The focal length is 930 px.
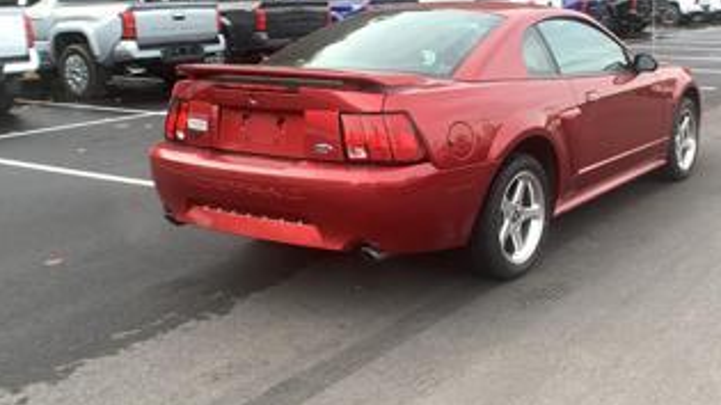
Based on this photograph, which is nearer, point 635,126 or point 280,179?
point 280,179

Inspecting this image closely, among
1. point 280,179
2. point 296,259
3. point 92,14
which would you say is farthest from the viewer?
point 92,14

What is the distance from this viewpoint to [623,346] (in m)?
3.99

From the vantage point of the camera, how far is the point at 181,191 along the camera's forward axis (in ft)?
16.4

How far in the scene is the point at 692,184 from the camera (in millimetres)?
7089

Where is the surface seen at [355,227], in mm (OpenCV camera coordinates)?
(-16, 115, 4304)

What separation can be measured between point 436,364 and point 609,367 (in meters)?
0.73

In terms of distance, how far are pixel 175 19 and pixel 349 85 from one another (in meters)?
8.93

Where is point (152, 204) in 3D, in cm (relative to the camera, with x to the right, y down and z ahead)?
(-151, 1, 700)

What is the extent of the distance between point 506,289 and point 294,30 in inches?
405

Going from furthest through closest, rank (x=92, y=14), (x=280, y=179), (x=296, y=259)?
(x=92, y=14), (x=296, y=259), (x=280, y=179)

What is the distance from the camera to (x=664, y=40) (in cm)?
2351

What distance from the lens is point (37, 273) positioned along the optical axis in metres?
5.45

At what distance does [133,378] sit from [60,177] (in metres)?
4.61

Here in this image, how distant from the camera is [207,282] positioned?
5.12 m

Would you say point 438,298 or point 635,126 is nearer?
point 438,298

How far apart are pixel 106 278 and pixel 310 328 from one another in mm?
1494

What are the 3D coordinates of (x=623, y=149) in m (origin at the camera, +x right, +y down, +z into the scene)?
(1.75, -0.35, 6.04)

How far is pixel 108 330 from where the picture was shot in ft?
14.8

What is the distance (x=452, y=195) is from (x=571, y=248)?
1.37 m

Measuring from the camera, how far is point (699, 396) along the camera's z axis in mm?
3493

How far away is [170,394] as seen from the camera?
378 centimetres

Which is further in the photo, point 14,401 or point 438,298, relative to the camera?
point 438,298
